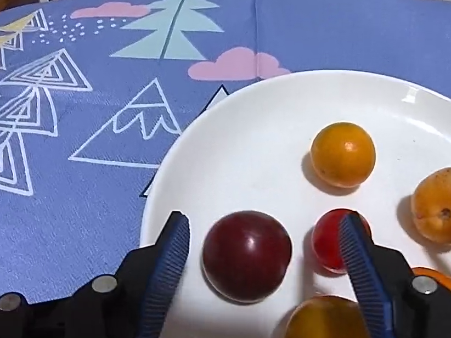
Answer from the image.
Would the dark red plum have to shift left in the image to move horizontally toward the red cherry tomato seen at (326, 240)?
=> no
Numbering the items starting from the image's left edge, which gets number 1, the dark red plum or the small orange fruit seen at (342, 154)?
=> the dark red plum
